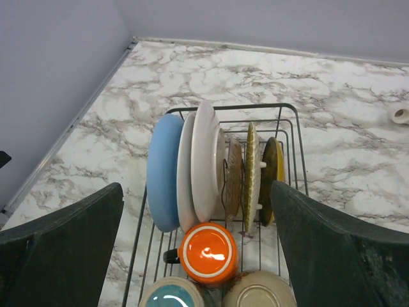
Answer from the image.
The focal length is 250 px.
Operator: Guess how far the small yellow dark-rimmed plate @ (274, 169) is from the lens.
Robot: 36.5 cm.
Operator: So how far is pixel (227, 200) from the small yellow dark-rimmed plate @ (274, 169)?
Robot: 8.4 cm.
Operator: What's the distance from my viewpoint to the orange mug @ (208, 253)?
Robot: 35.2 cm.
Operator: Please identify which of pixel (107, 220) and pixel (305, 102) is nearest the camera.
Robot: Pixel (107, 220).
